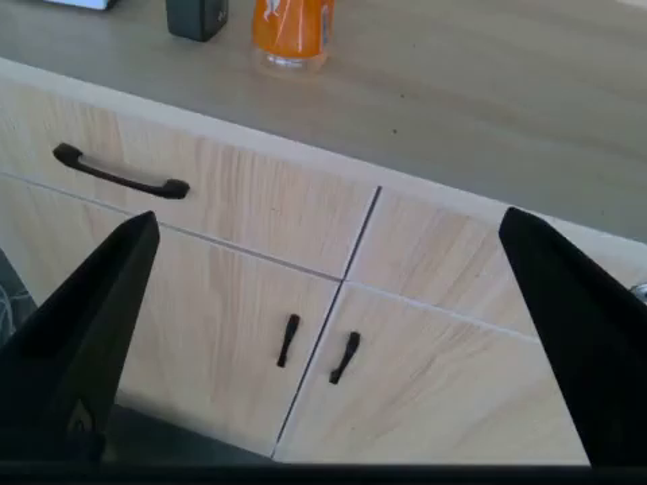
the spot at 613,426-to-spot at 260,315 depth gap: 472 millimetres.
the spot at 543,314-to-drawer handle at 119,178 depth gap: 290 millimetres.
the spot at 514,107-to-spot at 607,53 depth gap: 96 millimetres.
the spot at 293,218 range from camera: 407 millimetres.
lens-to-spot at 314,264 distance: 453 millimetres.
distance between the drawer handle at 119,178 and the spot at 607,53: 539 millimetres.
